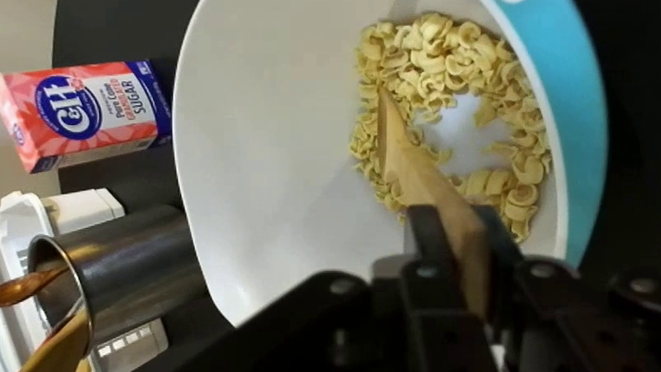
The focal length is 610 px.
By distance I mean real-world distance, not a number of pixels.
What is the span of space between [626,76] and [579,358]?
0.328 meters

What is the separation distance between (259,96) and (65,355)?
1.134ft

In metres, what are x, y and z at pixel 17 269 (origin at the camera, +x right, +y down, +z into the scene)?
(-0.468, 0.126, 0.921)

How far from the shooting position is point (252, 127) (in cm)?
46.3

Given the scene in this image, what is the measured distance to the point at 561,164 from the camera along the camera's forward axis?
0.249 metres

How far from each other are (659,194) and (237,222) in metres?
0.295

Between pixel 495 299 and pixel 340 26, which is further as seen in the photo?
pixel 340 26

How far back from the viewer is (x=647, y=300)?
11.3cm

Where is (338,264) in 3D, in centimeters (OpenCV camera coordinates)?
(0.6, 6.3, 48.2)

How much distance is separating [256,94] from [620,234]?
0.273 metres

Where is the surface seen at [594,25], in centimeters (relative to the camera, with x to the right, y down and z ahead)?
(16.6, -10.1, 37.8)

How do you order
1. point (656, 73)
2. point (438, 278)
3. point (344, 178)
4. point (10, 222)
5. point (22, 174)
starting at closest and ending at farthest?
point (438, 278)
point (656, 73)
point (344, 178)
point (10, 222)
point (22, 174)

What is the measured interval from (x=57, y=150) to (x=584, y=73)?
0.529 m

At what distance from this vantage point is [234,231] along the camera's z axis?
0.470 metres

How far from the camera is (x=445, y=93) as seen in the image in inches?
17.68

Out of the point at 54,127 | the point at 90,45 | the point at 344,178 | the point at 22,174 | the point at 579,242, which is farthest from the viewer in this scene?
the point at 22,174

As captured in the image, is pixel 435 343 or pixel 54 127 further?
pixel 54 127

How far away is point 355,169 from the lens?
508 millimetres

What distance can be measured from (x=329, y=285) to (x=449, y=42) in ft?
1.082

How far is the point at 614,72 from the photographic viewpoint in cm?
37.6

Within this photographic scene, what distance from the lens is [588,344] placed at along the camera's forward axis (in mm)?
95

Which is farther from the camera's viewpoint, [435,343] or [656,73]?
[656,73]

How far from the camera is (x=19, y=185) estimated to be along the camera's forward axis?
1024mm
